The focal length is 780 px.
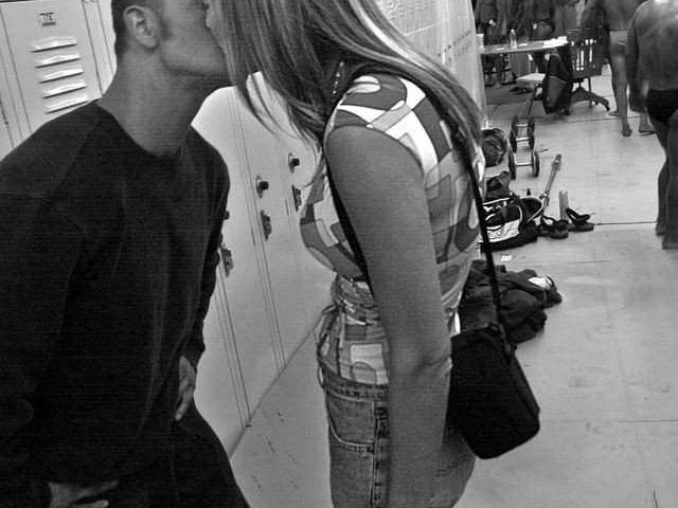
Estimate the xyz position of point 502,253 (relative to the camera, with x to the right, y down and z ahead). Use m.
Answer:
(1.06, 0.00, 5.04)

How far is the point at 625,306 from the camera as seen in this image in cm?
403

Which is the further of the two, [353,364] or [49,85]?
[49,85]

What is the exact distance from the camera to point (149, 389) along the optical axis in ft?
4.10

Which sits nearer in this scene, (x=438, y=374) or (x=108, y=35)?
(x=438, y=374)

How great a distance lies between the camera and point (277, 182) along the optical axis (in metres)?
2.91

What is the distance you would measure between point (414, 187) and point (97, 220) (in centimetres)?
44

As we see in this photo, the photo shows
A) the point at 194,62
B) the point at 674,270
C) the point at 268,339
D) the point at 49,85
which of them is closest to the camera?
the point at 194,62

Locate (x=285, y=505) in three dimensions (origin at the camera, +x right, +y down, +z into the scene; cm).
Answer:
(-16, 74, 233)

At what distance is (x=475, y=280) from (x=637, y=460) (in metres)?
1.32

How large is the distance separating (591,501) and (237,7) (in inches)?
85.4

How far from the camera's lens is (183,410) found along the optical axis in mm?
1535

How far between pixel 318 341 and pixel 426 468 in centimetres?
28

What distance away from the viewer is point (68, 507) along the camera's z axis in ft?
3.90

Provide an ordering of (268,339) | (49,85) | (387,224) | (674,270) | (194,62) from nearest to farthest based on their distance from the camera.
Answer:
(387,224) < (194,62) < (49,85) < (268,339) < (674,270)

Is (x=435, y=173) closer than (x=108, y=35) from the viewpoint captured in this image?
Yes

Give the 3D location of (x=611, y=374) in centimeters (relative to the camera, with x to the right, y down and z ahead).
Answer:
(119, 52, 337)

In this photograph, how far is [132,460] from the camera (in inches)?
50.6

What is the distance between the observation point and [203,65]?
3.79 ft

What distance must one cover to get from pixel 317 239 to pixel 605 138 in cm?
739

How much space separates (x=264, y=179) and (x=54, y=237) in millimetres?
1781

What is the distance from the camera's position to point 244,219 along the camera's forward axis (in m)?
2.58

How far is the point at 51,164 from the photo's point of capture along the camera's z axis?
3.47ft
